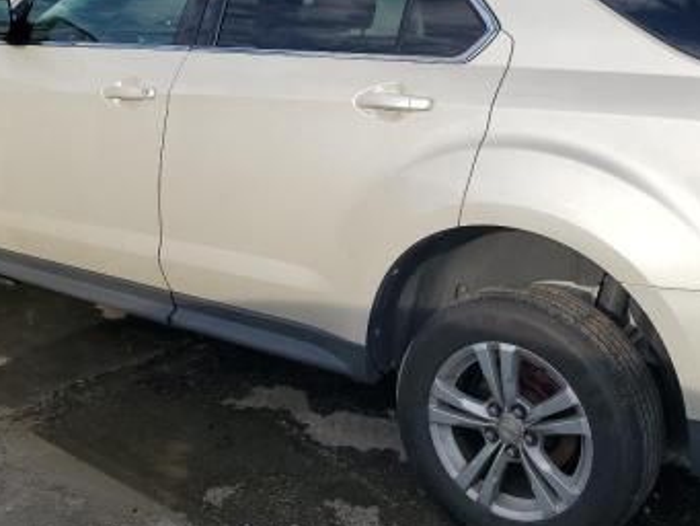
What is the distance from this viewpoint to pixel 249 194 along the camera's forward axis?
126 inches

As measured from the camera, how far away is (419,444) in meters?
2.95

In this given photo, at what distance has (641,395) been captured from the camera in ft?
8.40

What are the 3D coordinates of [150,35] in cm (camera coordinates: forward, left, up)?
(356, 67, 77)

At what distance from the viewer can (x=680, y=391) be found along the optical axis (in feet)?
8.43

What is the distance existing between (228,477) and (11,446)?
74 centimetres

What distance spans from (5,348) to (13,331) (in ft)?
0.57

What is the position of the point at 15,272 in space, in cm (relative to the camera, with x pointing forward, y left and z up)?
(407, 129, -3)

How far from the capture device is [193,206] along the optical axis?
337cm

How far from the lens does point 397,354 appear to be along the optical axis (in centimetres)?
318

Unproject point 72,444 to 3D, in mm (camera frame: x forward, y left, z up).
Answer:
(3438, 898, -589)

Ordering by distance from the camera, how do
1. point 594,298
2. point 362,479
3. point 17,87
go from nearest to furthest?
point 594,298
point 362,479
point 17,87

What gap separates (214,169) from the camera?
10.8ft

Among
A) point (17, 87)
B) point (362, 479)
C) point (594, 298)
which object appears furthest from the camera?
point (17, 87)

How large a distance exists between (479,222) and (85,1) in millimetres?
1900

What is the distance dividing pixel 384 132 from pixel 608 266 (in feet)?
2.45

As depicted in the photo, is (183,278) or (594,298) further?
(183,278)

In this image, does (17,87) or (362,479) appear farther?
(17,87)

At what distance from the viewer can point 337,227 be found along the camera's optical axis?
9.91ft

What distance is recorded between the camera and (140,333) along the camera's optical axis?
14.2 ft

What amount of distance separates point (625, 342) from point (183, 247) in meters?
1.52

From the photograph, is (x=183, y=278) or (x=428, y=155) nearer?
(x=428, y=155)

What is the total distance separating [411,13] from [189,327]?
4.33ft
